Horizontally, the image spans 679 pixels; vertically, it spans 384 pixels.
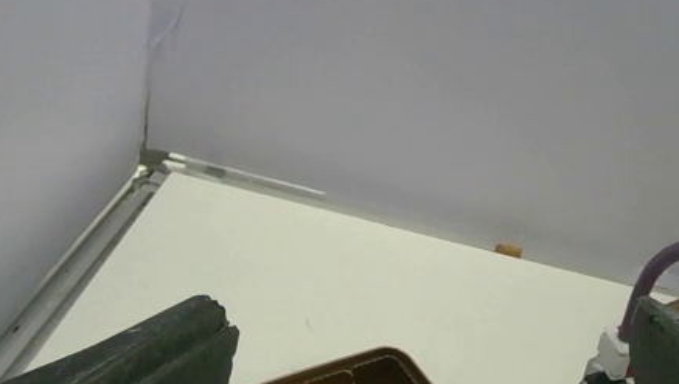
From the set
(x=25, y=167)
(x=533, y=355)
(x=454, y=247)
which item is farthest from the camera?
(x=454, y=247)

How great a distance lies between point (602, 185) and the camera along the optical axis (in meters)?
0.76

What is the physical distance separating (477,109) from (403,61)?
0.322 ft

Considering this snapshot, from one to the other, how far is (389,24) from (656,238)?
1.359ft

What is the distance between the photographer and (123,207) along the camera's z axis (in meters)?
0.75

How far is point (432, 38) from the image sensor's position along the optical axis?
712mm

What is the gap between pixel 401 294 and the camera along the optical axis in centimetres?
68.6

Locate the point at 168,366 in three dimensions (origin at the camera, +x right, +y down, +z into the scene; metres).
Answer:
(-0.029, 0.030, 0.121)

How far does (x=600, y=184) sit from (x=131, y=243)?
0.51 meters

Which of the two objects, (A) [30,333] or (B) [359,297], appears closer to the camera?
(A) [30,333]

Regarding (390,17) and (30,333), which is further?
(390,17)

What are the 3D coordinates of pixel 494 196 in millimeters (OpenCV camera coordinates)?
(187, 5, 791)

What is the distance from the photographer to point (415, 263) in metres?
0.74

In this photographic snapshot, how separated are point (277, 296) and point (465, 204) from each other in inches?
10.66

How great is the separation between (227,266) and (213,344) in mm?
544

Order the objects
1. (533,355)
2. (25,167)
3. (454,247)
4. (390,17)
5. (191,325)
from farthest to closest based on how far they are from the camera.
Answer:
(454,247), (390,17), (533,355), (25,167), (191,325)

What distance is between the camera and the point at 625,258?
803 mm

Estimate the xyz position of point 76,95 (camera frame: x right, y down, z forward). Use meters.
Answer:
(-0.225, -0.083, 0.635)

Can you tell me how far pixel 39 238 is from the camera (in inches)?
24.84

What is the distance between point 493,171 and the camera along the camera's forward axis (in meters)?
0.78

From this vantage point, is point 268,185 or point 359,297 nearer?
point 359,297

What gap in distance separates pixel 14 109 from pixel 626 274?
2.236 ft

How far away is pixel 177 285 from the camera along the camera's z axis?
643mm
